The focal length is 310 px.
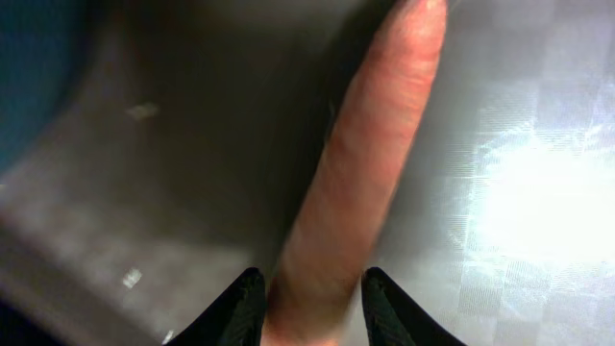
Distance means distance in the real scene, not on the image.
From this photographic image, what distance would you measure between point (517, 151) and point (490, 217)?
0.020 metres

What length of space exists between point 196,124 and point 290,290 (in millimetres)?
58

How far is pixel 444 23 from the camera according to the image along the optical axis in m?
0.072

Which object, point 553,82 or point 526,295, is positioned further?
point 526,295

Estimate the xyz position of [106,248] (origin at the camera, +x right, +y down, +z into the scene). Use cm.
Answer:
(-8.3, 3.0, 12.6)

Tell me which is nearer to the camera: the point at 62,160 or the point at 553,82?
the point at 553,82

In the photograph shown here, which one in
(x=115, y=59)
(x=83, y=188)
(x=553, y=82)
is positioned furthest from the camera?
(x=83, y=188)

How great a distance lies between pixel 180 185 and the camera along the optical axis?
10.7 centimetres

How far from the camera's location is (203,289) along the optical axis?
4.87 inches

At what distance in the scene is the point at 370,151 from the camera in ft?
0.262

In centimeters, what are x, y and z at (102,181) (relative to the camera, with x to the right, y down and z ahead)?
(-7.6, 0.3, 11.3)

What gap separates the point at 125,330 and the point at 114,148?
0.091 metres

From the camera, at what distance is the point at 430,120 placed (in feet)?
0.272

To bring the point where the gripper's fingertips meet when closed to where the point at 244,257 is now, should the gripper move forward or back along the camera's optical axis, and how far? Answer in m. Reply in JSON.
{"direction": "forward", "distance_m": 0.018}

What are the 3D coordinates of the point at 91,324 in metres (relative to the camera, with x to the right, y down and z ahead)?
(-0.104, 0.072, 0.147)

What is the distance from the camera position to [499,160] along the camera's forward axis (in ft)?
0.273

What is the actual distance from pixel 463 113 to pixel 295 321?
0.075 metres

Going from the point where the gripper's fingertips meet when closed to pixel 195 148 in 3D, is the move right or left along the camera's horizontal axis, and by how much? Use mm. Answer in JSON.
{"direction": "left", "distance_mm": 36}

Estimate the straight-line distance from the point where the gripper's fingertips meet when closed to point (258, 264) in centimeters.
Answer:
2.5

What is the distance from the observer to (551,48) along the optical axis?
72 mm

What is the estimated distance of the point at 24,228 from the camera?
0.430 ft

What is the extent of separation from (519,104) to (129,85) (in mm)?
111

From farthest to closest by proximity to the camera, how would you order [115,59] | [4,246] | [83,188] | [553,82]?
[4,246], [83,188], [115,59], [553,82]

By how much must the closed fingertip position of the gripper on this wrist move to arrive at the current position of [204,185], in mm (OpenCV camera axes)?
(-35, -30, 10)

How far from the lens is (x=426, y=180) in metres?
0.089

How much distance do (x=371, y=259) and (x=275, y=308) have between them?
1.35 inches

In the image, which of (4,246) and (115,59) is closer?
(115,59)
